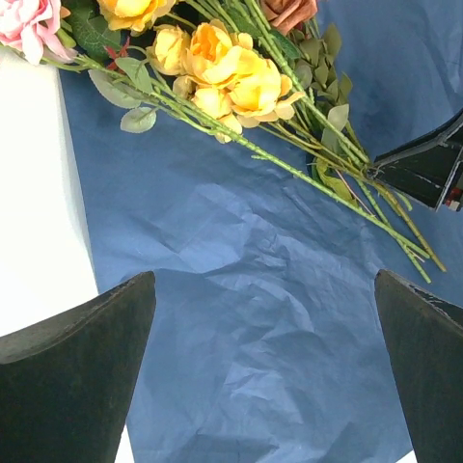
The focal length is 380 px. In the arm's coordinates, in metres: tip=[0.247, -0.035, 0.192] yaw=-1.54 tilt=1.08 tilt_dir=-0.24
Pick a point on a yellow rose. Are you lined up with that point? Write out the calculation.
Yellow rose: at (168, 48)
Spot straight below the gripper: (172, 281)
Gap right in the image ~ -0.017 m
Gap up in the image ~ 0.175 m
Image right, in the arm's axes = (cos(yaw), sin(yaw)) = (cos(-1.54), sin(-1.54)) = (0.031, -1.000)
Image up, in the arm's axes = (-sin(yaw), cos(yaw)) = (1.000, 0.031)
Move = gap right * image right + gap up * image up = -0.017 * (0.031, -1.000) + 0.175 * (1.000, 0.031) = (0.174, 0.022) m
Target = tip + move = (0.247, -0.035) + (0.174, 0.022) = (0.421, -0.013) m
Distance to move = sqrt(0.174**2 + 0.022**2) = 0.175 m
Lined up (within 0.02 m)? 0.175 >= 0.02, so no
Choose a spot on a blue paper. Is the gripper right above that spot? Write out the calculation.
Blue paper: at (267, 370)
Spot straight below the gripper: (172, 281)
Gap right in the image ~ 0.085 m
Gap up in the image ~ -0.078 m
Image right, in the arm's axes = (cos(yaw), sin(yaw)) = (cos(-1.54), sin(-1.54)) = (0.031, -1.000)
Image up, in the arm's axes = (-sin(yaw), cos(yaw)) = (1.000, 0.031)
Move = gap right * image right + gap up * image up = 0.085 * (0.031, -1.000) + (-0.078) * (1.000, 0.031) = (-0.075, -0.087) m
Target = tip + move = (0.247, -0.035) + (-0.075, -0.087) = (0.172, -0.122) m
Distance to move = sqrt((-0.075)**2 + (-0.087)**2) = 0.115 m
Lined up (within 0.02 m)? 0.115 >= 0.02, so no
